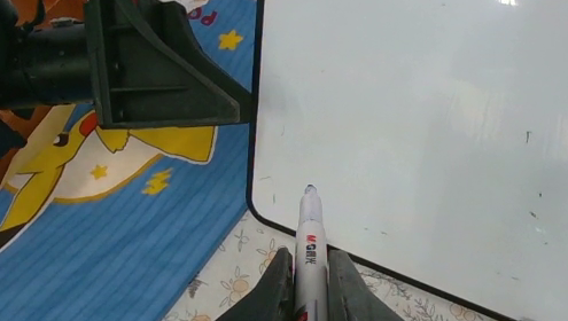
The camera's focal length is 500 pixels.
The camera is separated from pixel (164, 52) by 31.3cm.
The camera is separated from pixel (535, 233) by 28.7cm.
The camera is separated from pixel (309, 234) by 15.6cm.
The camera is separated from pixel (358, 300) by 9.9cm.
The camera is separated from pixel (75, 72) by 35.2cm.
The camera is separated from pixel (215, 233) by 41.9cm.
